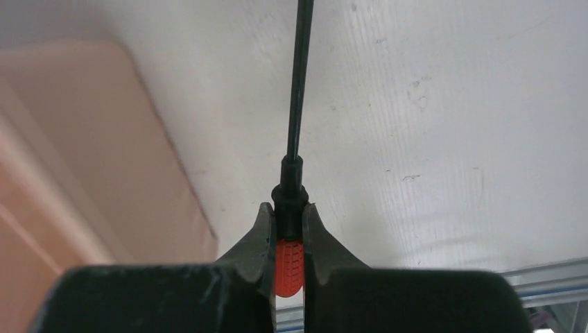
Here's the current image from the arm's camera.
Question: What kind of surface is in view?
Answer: A pale, scuffed flat surface

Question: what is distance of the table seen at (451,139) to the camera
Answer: 270 mm

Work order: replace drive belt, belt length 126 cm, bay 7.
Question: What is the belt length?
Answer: The belt length is 126 cm.

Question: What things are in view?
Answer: Black gripper fingers, a thin black rod with a red-orange end, a blurry pinkish-tan object, a pale surface

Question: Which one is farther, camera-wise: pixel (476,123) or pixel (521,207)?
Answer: Pixel (521,207)

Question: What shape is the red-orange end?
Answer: It is short and cylindrical with a rounded tip.

